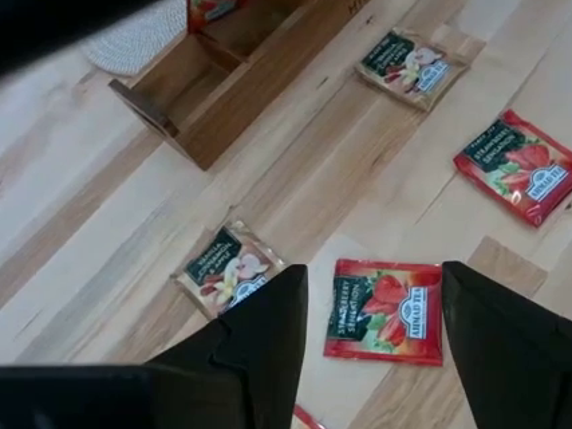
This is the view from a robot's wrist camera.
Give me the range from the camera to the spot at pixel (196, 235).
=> About 345 mm.
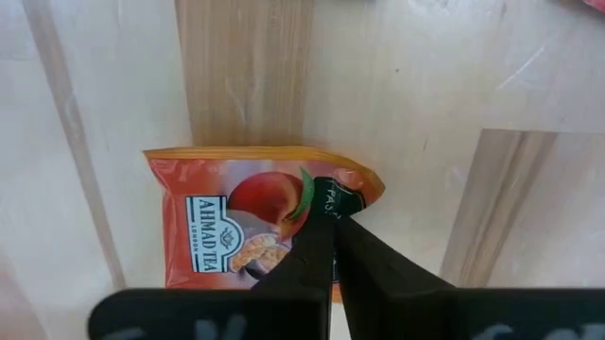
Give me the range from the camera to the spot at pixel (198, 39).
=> About 88 mm.
